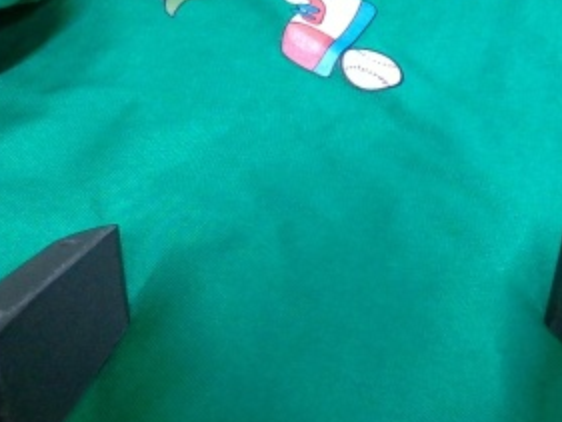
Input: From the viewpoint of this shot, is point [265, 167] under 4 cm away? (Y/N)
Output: N.
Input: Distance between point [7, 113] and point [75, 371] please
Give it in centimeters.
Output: 7.4 cm.
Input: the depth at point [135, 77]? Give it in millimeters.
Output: 116 mm.
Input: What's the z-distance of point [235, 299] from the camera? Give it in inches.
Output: 3.4 in.
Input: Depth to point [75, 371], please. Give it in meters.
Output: 0.067 m.
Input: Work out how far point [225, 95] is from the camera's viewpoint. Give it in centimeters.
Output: 11.1 cm.
